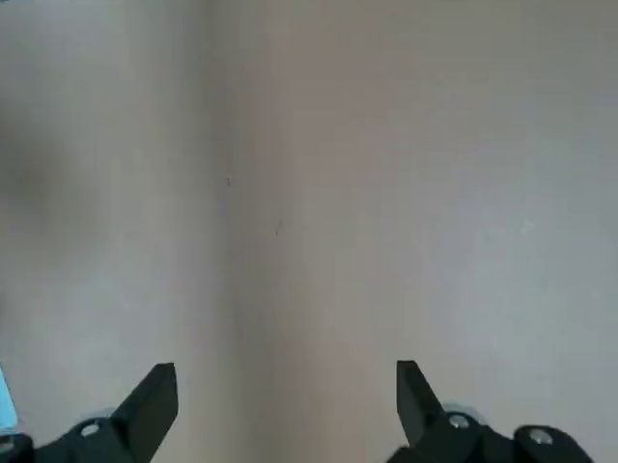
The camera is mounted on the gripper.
What's the range from the camera to point (75, 146)? Use millimetres. Answer: 550
What's the range from the camera to point (531, 285)? Use millimetres. Answer: 554
What's the range from the camera to point (298, 164)? Use millimetres. Answer: 546
